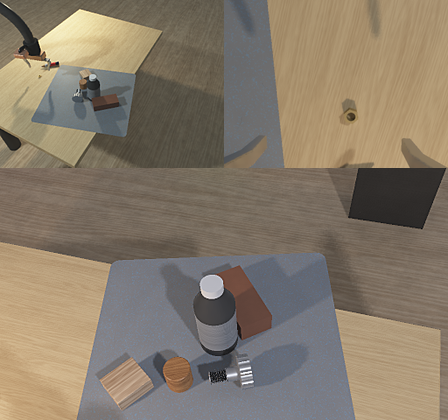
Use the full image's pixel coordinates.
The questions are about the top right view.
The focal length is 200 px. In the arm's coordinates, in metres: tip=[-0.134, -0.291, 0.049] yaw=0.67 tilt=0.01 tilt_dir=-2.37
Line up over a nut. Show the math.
Nut: pixel (351, 120)
Where the gripper would land: (338, 115)
Gap right in the image ≈ 0.012 m
Gap up in the image ≈ -0.002 m
Image right, in the arm's axes = (cos(yaw), sin(yaw)) = (cos(0.67), sin(0.67)) = (0.784, 0.621)
Image up, in the arm's axes = (-sin(yaw), cos(yaw)) = (-0.621, 0.784)
Move = gap right × image right + gap up × image up = 0.012 × (0.784, 0.621) + (-0.002) × (-0.621, 0.784) = (0.011, 0.006) m
Target = tip + move = (-0.134, -0.291) + (0.011, 0.006) = (-0.123, -0.285) m
Distance to move = √(0.011² + 0.006²) = 0.013 m
Lined up already (within 0.02 m)? 0.013 < 0.02, so yes
